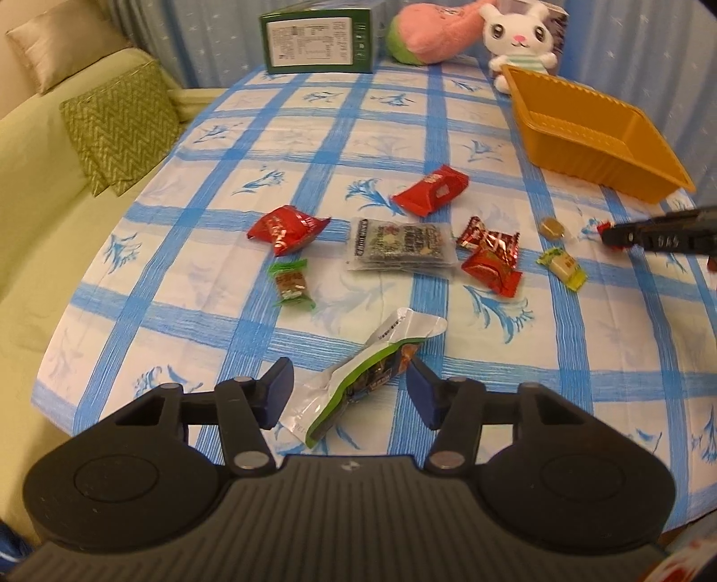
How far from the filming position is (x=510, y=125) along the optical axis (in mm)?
400

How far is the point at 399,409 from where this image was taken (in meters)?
0.197

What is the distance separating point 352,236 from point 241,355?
0.122 metres

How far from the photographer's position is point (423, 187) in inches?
11.15

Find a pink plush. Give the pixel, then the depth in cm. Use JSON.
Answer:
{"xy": [429, 38], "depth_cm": 45.9}

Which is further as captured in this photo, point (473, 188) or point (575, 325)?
point (473, 188)

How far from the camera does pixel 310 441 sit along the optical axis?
0.159 m

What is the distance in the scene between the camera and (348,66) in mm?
510

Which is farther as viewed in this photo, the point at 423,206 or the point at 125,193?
the point at 125,193

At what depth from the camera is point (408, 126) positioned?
15.45 inches

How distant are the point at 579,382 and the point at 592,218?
19.9 centimetres

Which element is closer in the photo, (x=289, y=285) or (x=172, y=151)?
(x=289, y=285)

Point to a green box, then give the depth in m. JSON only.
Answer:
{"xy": [321, 43], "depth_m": 0.479}

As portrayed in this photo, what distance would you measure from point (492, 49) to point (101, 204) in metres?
1.197

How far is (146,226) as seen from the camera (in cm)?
30.4

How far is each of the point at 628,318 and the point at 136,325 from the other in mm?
425

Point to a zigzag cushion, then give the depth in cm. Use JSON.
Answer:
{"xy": [120, 120], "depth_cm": 81.9}

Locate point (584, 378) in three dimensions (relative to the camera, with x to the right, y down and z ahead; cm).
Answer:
(17.2, 7.0, 19.5)

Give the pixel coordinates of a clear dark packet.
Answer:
[400, 244]

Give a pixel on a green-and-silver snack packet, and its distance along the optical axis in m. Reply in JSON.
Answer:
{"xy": [381, 358], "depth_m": 0.188}

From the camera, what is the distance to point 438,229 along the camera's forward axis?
25.8cm

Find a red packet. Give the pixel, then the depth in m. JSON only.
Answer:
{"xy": [287, 226], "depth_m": 0.248}

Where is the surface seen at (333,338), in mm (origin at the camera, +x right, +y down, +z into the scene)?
(-12, 38, 228)
